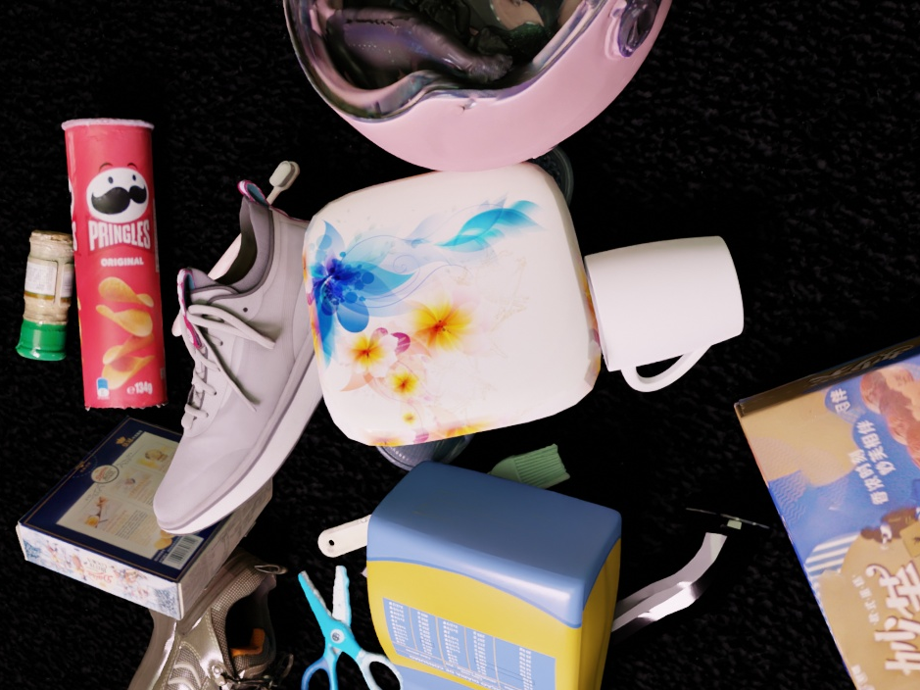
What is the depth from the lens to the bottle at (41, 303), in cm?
78.8
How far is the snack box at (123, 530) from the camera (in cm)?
71.5
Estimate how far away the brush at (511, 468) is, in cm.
70.9
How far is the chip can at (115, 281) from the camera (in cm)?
74.5
